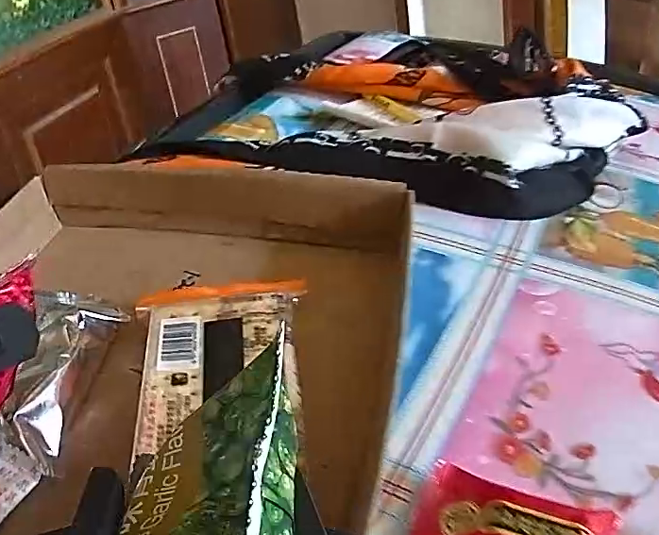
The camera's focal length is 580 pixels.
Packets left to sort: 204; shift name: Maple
Say the depth of the red packet at pixel 512,532. I need it in metres. Number only.
Answer: 0.153
What depth does the camera see the surface at 378,202 at? I need it in metres. Number only.
Answer: 0.267
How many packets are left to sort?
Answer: There are 204 packets left to sort.
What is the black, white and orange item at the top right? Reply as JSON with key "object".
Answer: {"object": "patterned cloth"}
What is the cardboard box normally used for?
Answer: It is normally used for holding or carrying things.
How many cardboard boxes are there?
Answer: There is one cardboard box.
